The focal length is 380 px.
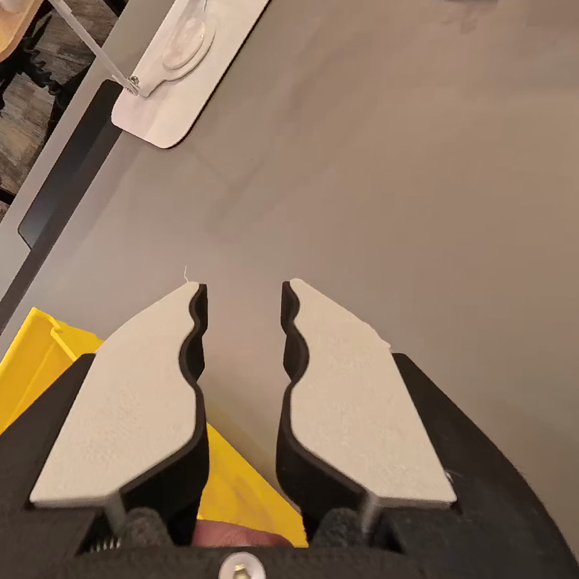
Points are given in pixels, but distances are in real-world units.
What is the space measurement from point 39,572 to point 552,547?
7.4cm

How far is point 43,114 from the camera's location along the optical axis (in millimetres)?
2266

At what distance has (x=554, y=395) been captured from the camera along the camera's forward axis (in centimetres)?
20.3

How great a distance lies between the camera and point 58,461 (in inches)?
2.39

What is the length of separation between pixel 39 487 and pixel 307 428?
48 millimetres

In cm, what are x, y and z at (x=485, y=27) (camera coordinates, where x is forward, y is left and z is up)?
(28.9, -12.8, 17.4)

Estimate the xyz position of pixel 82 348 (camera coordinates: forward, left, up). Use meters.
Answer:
(0.239, 0.142, -0.041)

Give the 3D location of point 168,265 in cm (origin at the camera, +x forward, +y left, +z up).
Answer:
(35.8, 12.0, 2.1)

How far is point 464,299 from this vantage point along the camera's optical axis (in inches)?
9.29

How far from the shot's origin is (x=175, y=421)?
0.233ft

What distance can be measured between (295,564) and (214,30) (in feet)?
1.640

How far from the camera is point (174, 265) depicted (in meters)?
0.354

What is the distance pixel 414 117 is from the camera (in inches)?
11.45

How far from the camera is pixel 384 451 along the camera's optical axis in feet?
0.229

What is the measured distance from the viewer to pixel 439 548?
56 millimetres
